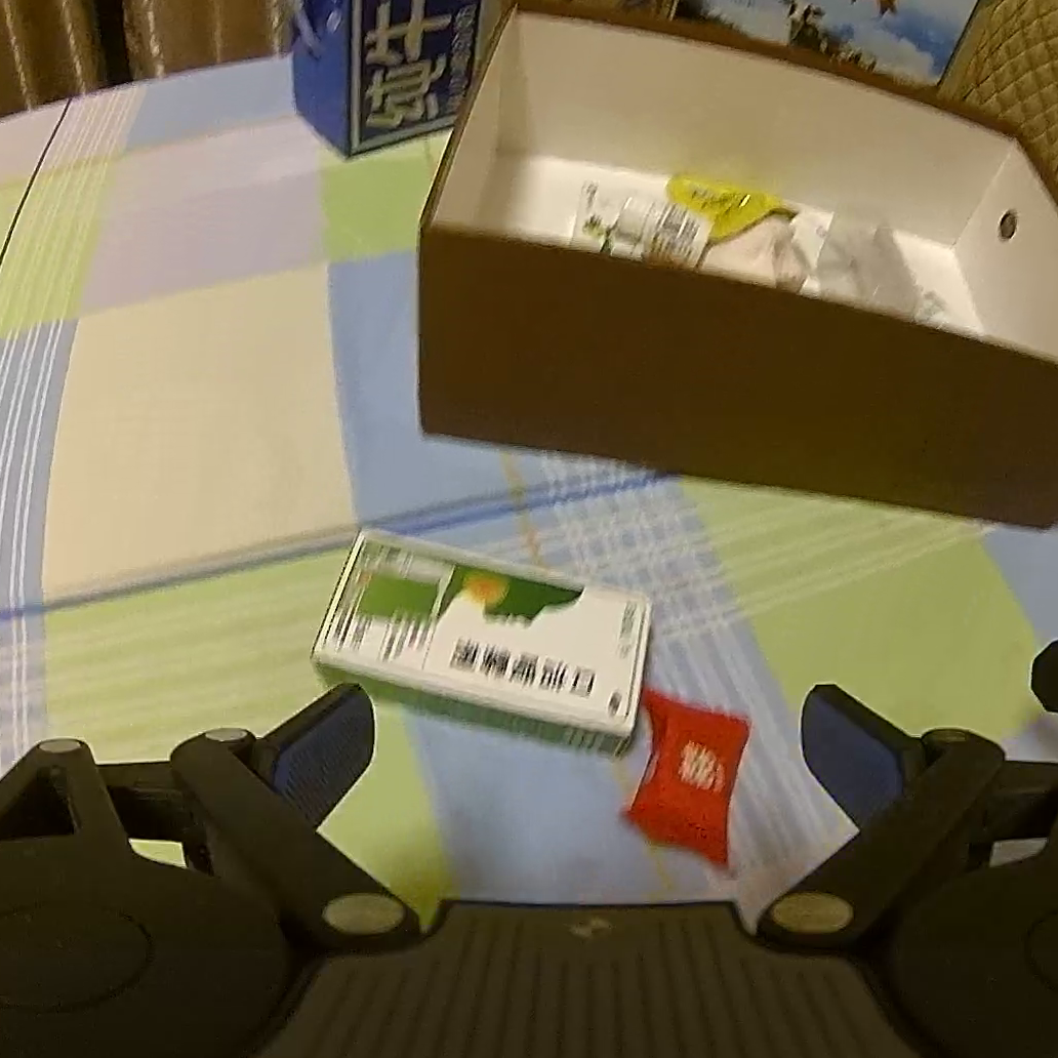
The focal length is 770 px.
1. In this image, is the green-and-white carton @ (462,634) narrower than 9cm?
yes
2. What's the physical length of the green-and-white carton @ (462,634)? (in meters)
About 0.114m.
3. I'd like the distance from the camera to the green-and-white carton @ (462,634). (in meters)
Its depth is about 0.264m.
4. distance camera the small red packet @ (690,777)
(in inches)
Approximately 9.9in.
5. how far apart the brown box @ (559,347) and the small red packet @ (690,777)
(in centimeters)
My estimate is 16.4cm.
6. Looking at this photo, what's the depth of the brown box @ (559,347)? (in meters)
Approximately 0.286m.
